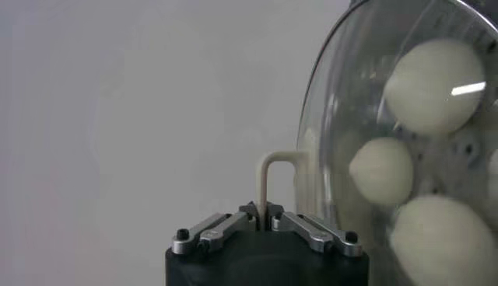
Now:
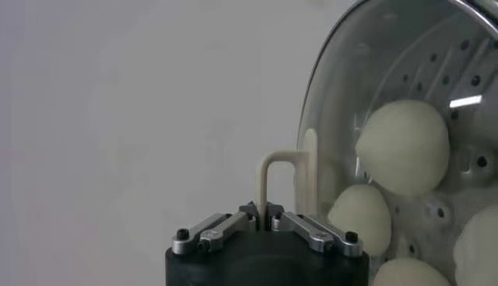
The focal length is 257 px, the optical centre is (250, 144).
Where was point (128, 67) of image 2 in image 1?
[145, 34]
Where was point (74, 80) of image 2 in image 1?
[91, 47]
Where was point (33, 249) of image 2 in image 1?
[55, 210]
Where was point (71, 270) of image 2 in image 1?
[90, 232]
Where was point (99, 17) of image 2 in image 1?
out of view
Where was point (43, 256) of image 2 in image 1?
[64, 217]
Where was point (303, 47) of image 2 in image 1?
[320, 16]
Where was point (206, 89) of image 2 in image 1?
[223, 58]
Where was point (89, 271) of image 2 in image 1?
[108, 233]
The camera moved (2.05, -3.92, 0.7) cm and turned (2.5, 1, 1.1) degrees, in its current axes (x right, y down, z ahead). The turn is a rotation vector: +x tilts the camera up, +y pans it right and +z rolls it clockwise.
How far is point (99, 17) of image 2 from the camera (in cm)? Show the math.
In image 1: out of view, so can't triangulate
Depth ≈ 51.3 cm
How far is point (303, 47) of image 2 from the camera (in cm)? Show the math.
In image 1: (320, 16)
Lens distortion: small
Without the rotation = (320, 16) rotated by (-2.5, -1, -1.1) degrees = (312, 29)
Parallax in y = 29 - 47 = -18 px
Pixels from centre = 29 - 144 = -115 px
Depth = (focal length × move down - pixels from centre × move ahead) / parallax = (257 × (-3.92) - (-115) × 0.7) / (-18) = (-1007.44 - (-80.5)) / (-18) = -926.94 / (-18) = 51.5 cm
